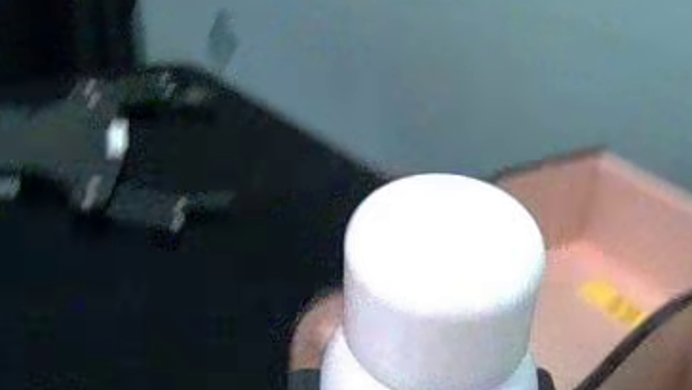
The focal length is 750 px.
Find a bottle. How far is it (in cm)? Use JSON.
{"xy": [430, 377], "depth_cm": 12.1}
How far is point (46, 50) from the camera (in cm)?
97.0
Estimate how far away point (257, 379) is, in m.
0.427
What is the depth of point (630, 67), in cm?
46.3
